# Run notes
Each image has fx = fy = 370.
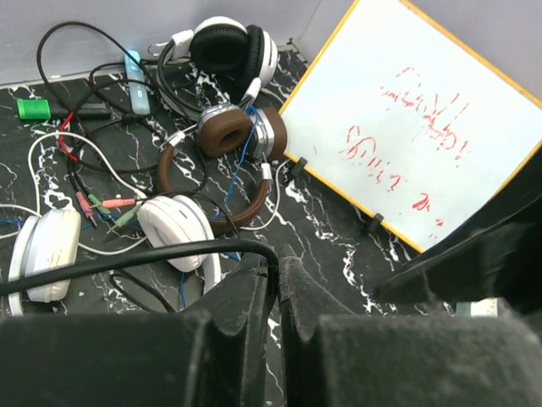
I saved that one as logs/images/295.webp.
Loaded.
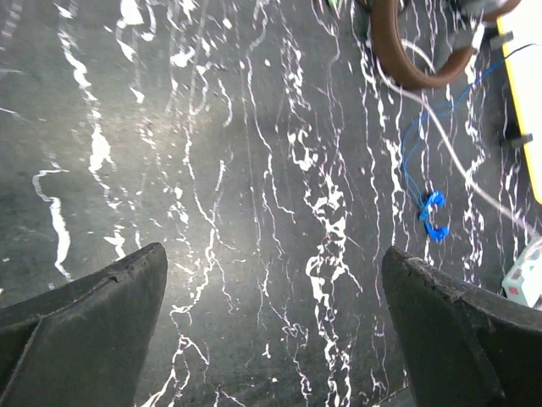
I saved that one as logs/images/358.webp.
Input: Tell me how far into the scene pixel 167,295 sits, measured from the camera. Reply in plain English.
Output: From where the picture was taken, pixel 167,295 is about 315 mm away.
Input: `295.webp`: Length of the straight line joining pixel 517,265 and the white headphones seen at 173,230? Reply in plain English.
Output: A string stretched from pixel 517,265 to the white headphones seen at 173,230 would measure 305 mm.
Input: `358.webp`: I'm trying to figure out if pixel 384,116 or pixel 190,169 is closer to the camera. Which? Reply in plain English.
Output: In the depth comparison of pixel 384,116 and pixel 190,169, the closer one is pixel 190,169.
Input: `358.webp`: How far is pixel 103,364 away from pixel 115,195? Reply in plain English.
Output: Going straight from pixel 103,364 to pixel 115,195 covers 214 mm.
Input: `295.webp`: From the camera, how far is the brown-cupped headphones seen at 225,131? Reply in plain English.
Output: The brown-cupped headphones seen at 225,131 is at a depth of 501 mm.
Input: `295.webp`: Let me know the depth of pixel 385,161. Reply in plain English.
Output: The z-distance from the camera to pixel 385,161 is 566 mm.
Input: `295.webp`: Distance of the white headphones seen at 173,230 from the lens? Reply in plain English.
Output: The z-distance from the camera to the white headphones seen at 173,230 is 384 mm.
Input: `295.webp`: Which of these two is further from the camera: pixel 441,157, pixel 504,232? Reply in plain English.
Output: Checking pixel 441,157 against pixel 504,232, the farther from the camera turns out to be pixel 441,157.
